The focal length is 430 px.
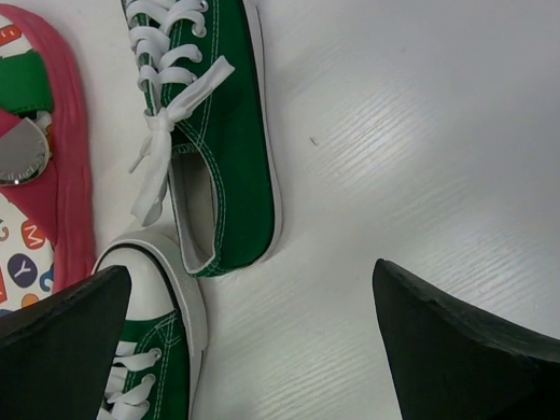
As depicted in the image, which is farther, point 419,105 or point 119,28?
point 119,28

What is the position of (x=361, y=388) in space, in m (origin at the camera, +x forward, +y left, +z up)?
(0.301, -0.058, -0.127)

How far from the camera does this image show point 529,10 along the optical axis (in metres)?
0.27

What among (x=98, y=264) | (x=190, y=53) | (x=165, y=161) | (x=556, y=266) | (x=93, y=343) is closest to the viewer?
(x=93, y=343)

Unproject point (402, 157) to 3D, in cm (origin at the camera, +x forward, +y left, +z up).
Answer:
(29.0, -8.2, 3.5)

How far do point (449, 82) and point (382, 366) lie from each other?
0.648ft

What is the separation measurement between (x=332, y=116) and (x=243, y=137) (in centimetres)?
6.7

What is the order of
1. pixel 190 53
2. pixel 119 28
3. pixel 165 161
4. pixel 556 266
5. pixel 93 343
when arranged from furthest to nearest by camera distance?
1. pixel 119 28
2. pixel 556 266
3. pixel 190 53
4. pixel 165 161
5. pixel 93 343

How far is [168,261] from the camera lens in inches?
11.42

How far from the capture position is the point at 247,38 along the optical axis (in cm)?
28.0

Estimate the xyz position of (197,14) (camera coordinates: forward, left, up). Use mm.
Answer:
(257, 50, 119)

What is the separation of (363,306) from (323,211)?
0.07m

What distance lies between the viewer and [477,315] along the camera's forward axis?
96 millimetres

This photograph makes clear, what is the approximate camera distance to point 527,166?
0.28 meters

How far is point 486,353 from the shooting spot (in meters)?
0.07

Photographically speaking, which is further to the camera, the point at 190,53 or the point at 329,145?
the point at 329,145

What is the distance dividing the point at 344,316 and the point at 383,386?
2.21 inches

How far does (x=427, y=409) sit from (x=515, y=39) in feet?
0.85

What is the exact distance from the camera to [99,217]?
33.6cm

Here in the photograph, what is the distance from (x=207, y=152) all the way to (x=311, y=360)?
0.17m

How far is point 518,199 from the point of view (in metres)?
0.28

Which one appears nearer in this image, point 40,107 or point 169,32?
point 169,32

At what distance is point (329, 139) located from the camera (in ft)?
0.98
